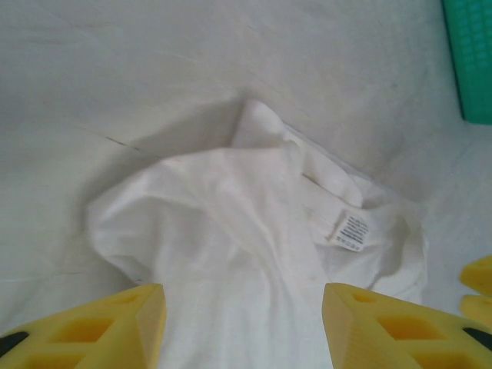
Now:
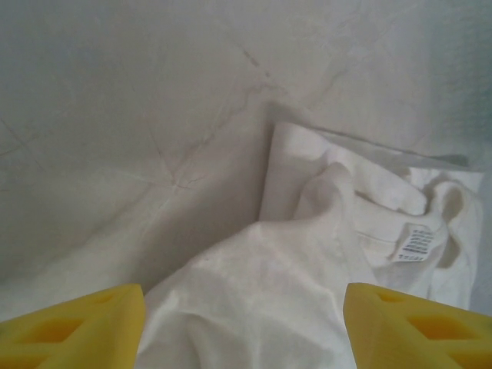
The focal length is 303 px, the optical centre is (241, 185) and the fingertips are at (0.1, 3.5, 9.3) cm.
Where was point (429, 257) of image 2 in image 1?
[365, 249]
